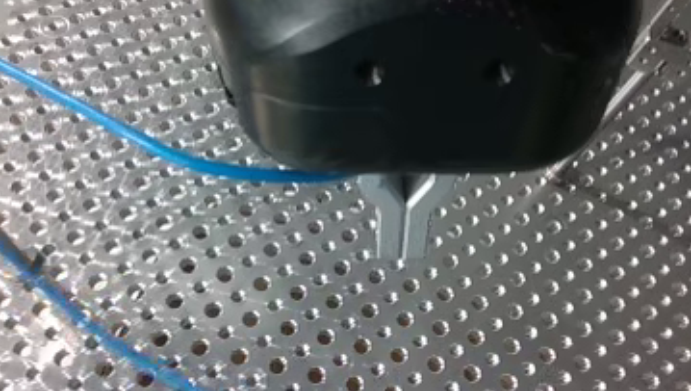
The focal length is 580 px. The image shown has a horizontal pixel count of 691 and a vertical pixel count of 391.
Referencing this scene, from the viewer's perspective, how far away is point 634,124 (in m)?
0.402

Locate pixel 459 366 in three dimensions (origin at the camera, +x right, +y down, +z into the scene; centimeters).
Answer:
(6.0, 9.1, 30.7)

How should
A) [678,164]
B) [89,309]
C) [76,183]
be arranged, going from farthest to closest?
[678,164] → [76,183] → [89,309]

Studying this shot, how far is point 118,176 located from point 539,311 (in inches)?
9.81

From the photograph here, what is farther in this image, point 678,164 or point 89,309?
point 678,164

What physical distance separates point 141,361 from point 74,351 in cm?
3.2

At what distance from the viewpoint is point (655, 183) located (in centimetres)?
38.0

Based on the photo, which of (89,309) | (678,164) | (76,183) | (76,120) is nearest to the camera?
(89,309)

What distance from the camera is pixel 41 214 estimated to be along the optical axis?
1.035ft

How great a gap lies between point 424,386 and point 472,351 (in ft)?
0.109

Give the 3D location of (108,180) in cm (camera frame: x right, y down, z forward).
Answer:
(-13.2, -0.9, 33.1)

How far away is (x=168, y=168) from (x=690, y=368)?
12.42 inches

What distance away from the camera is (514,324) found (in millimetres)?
322

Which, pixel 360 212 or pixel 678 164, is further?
pixel 678 164

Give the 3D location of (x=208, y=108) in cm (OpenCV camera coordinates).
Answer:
(-8.4, -5.3, 36.4)

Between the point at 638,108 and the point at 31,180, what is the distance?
0.389m

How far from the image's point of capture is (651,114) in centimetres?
40.8

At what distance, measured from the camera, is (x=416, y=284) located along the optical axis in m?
0.327

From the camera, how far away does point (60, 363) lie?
28.3 centimetres

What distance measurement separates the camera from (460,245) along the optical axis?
34.0cm

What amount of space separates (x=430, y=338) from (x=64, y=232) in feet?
0.663

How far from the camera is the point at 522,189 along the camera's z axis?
366 mm

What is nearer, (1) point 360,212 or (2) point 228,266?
(2) point 228,266
